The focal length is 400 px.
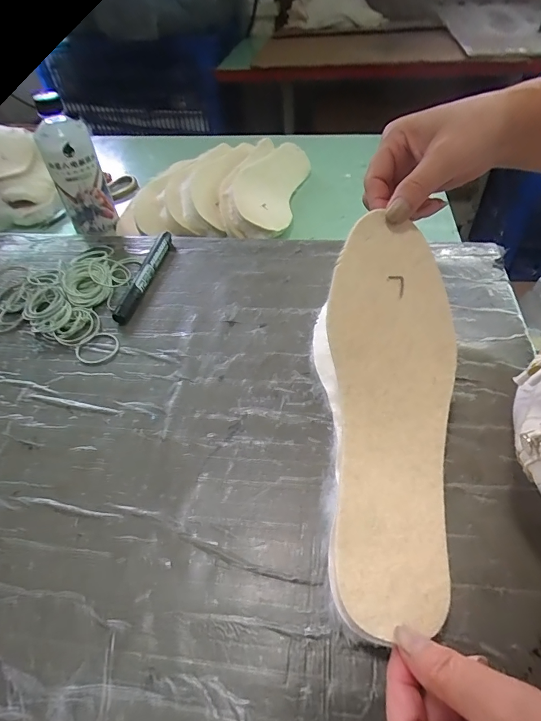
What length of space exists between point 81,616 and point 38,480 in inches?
4.35

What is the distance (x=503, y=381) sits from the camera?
0.34 metres

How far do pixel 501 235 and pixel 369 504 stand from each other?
5.084ft

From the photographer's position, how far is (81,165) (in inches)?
20.45

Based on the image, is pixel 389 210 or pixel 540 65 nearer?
pixel 389 210

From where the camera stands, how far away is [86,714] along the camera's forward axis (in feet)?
0.73

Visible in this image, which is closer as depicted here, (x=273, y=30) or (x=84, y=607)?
(x=84, y=607)

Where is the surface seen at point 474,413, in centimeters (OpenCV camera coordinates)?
(16.7, 4.3, 32.7)

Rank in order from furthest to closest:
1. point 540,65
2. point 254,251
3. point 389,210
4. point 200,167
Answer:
point 540,65, point 200,167, point 254,251, point 389,210

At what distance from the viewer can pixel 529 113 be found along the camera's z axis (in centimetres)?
30.1

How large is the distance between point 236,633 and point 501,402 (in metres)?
0.27

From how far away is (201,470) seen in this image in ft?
1.02

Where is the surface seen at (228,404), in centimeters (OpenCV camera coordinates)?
(-3.7, 3.8, 34.9)

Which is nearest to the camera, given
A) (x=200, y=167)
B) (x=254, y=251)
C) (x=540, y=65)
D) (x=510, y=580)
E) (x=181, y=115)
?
(x=510, y=580)

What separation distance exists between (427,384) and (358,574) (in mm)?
137

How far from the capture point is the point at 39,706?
226 mm

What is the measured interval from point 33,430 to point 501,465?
38.0cm

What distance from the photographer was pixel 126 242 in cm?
51.0

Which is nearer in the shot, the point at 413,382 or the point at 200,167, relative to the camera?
the point at 413,382

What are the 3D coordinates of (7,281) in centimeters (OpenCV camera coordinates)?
(-31.2, -9.4, 47.4)

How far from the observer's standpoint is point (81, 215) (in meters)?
0.56

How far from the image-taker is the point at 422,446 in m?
0.27

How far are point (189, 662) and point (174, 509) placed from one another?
3.67 inches
